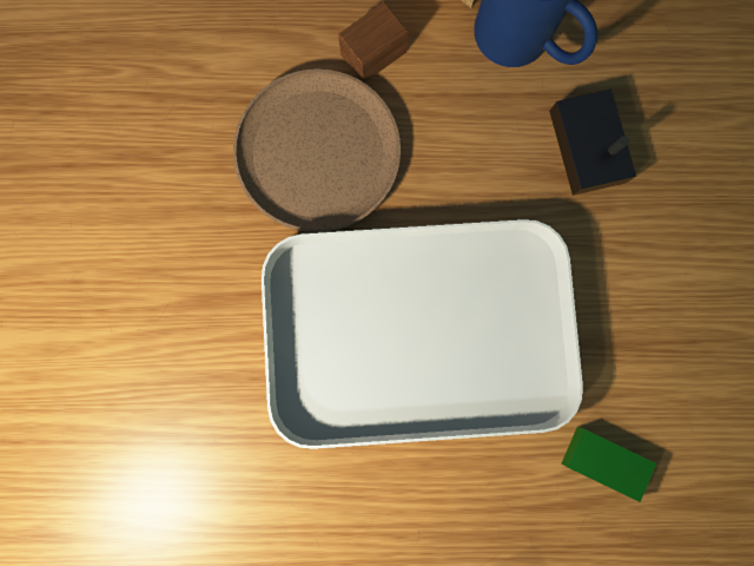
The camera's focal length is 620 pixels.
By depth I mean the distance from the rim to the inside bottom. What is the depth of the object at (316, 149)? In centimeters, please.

about 1.2 cm

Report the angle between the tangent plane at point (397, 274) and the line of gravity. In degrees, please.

about 90°

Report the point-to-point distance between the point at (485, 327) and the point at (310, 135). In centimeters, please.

about 22.9 cm

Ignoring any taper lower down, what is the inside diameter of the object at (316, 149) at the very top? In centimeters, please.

about 14.0 cm

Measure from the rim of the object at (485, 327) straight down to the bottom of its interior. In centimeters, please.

about 3.1 cm

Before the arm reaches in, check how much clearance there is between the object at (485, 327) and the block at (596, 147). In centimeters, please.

about 4.6 cm

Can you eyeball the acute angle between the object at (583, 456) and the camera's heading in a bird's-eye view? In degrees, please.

about 69°

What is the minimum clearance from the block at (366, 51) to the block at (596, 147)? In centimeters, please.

about 14.0 cm

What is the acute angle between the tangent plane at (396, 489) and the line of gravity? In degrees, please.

about 90°

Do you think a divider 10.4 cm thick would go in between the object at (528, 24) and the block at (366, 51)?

no

